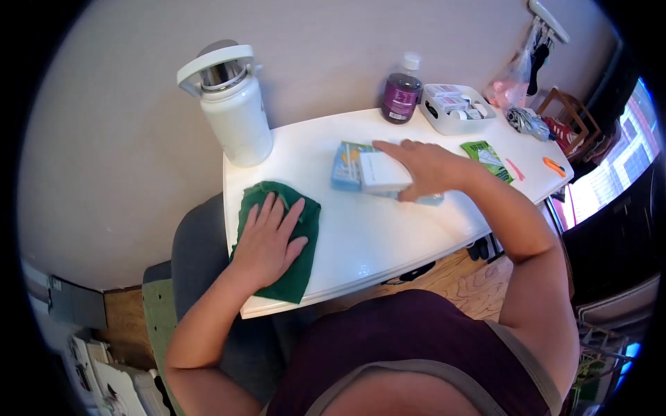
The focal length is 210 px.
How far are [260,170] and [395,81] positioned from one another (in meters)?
0.322

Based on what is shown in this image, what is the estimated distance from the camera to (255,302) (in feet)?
0.933

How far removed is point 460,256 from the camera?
154.2 cm

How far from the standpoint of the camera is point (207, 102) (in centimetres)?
23.9

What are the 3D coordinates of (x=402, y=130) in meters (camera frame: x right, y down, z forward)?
(0.134, -0.177, 0.449)

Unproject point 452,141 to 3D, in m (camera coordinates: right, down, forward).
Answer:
(0.266, -0.165, 0.453)

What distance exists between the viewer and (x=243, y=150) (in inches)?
13.83

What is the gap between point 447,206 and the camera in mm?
383

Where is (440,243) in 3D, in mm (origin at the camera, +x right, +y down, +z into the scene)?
(175, 61, 350)

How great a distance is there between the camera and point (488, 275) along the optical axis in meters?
1.419

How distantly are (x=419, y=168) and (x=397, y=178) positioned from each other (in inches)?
1.51

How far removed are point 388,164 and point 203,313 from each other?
355 mm

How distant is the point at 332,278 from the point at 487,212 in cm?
25.5

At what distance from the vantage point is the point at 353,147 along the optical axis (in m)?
0.377

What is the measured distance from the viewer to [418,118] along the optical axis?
0.475m

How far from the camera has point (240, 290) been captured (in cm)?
25.1

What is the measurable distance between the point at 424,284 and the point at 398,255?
4.111ft

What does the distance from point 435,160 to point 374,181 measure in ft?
0.317
